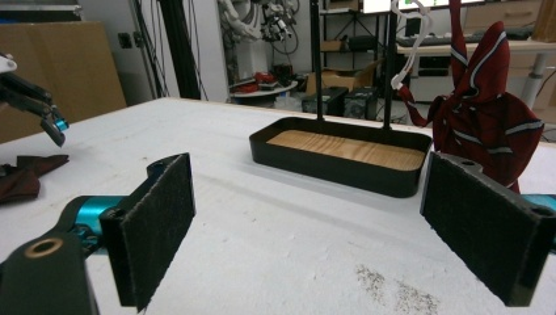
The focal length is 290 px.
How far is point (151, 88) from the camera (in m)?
2.162
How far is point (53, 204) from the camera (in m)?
0.304
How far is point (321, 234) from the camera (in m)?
0.231
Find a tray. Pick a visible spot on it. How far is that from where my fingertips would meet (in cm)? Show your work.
Where the fingertips would meet: at (300, 173), depth ≈ 11.2 cm
Tray: at (363, 164), depth ≈ 27.1 cm
Ahead = object depth - fingertip depth = 27.1 - 11.2 = 15.9 cm
Right of the fingertips ≈ 7.3 cm
Down from the fingertips ≈ 0.1 cm
Straight-line distance = √(ahead² + right² + down²) = √(15.9² + 7.3² + 0.1²) = 17.5 cm
